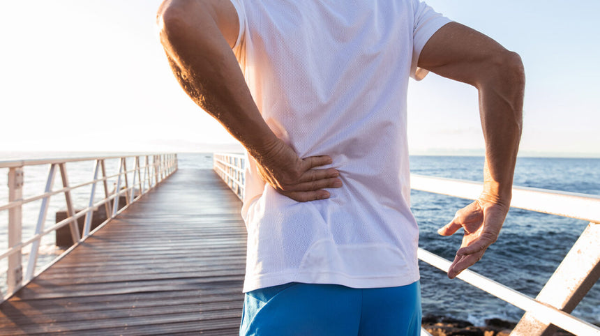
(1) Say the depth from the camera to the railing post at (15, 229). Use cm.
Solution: 372.2 cm
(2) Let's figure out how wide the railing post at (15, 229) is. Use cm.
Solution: 9.4 cm
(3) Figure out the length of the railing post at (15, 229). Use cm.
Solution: 106.0 cm
